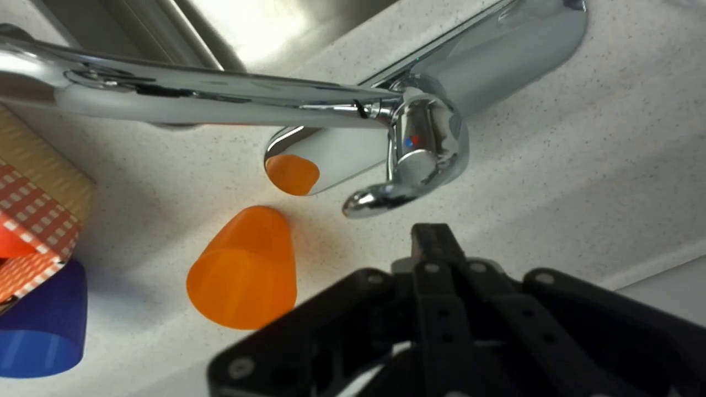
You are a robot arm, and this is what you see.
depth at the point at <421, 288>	4.5 inches.
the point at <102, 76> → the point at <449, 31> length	8.5 inches.
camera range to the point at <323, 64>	11.5 inches.
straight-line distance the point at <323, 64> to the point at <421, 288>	8.7 inches.
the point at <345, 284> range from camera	4.6 inches.
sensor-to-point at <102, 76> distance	6.4 inches.
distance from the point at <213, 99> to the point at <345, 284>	4.6 inches.
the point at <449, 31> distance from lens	11.1 inches.
